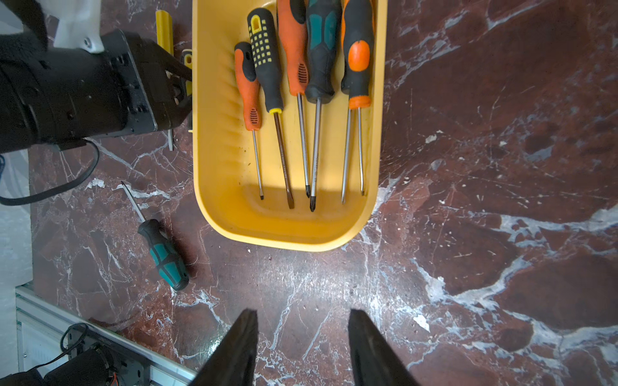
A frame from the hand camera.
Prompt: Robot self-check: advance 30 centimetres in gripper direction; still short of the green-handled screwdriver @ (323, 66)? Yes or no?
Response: no

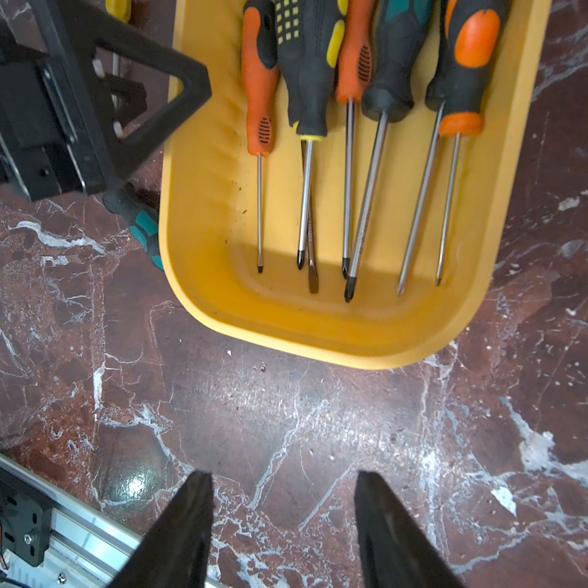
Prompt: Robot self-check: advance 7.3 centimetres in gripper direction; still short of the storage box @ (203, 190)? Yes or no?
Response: yes

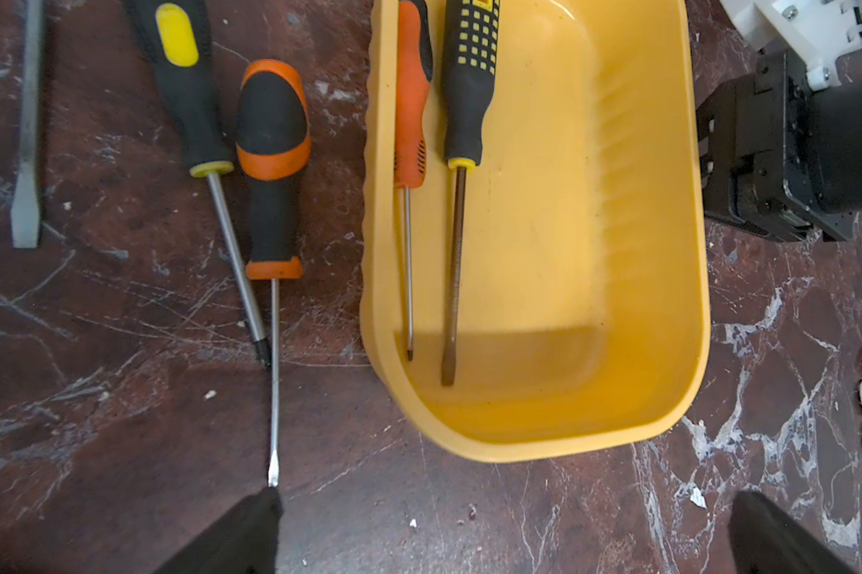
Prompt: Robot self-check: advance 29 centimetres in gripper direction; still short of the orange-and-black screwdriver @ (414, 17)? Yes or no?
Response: no

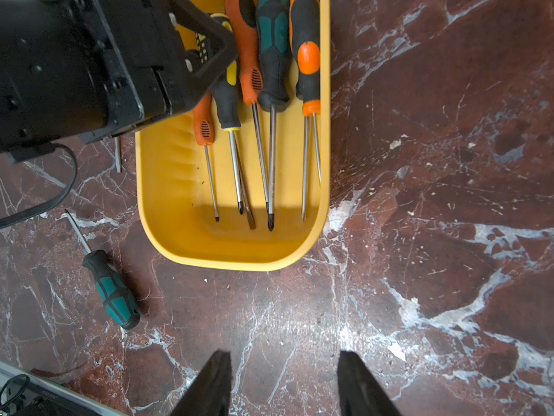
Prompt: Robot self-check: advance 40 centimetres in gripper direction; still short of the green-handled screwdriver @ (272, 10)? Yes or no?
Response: no

